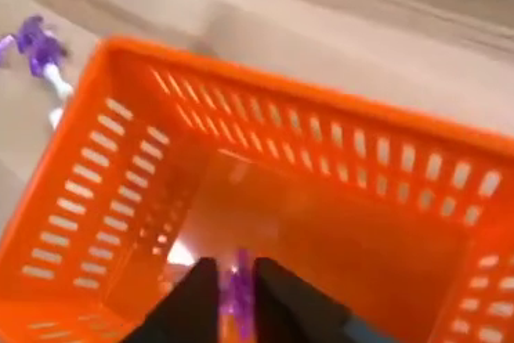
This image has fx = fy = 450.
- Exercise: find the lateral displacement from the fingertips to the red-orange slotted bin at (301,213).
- The sideways correction needed to align the end effector with the red-orange slotted bin at (301,213) is 1.2 inches to the right.
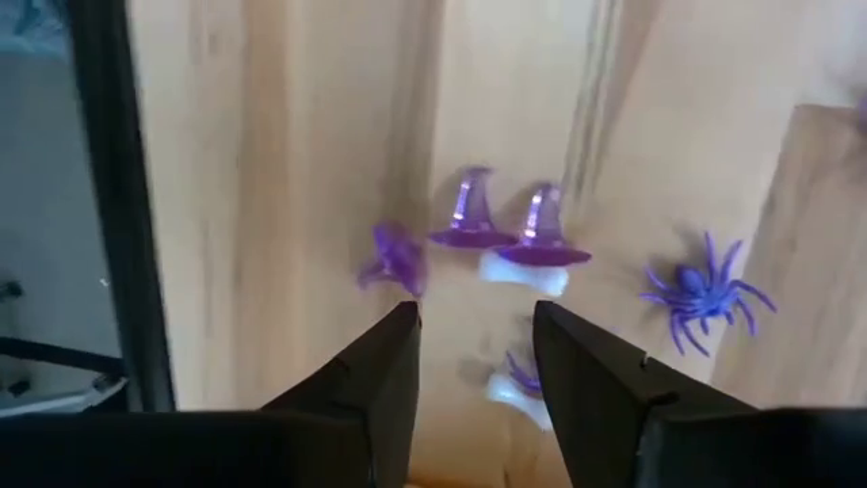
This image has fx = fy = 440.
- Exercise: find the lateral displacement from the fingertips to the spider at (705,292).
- The sideways correction needed to align the end effector with the spider at (705,292) is 2.4 inches to the right.
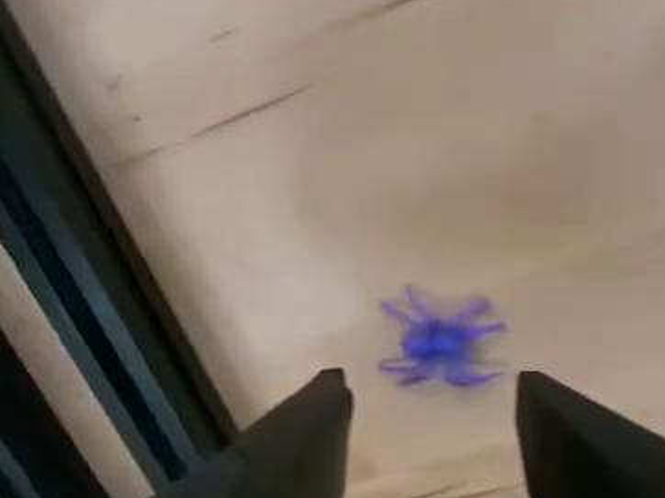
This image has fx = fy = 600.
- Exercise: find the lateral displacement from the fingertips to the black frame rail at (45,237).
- The sideways correction needed to align the end effector with the black frame rail at (45,237) is 3.6 inches to the left.
